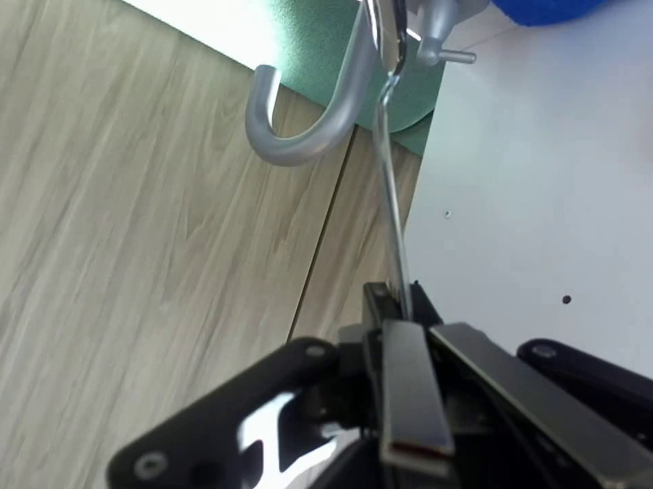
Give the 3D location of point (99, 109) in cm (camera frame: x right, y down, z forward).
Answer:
(-31.2, -18.7, 67.4)

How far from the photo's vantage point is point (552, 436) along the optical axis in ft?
0.278

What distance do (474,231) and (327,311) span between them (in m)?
0.517

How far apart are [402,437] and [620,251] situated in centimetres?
26.6

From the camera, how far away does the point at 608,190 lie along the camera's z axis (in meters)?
0.309

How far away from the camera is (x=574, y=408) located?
9.3 centimetres

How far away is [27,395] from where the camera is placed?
649mm

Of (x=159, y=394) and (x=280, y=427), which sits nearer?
(x=280, y=427)

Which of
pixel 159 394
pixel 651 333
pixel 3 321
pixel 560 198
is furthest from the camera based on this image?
pixel 159 394

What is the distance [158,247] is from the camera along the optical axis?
721 millimetres

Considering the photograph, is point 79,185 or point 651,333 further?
point 79,185

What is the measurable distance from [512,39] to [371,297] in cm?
32.1

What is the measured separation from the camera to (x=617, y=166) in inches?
12.14

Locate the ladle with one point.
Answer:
(389, 184)

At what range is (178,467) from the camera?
0.250ft

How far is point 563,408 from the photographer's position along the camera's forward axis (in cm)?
9.3

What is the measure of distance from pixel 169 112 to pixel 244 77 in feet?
0.436

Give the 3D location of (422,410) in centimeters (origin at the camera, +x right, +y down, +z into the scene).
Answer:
(1.7, 2.9, 8.8)
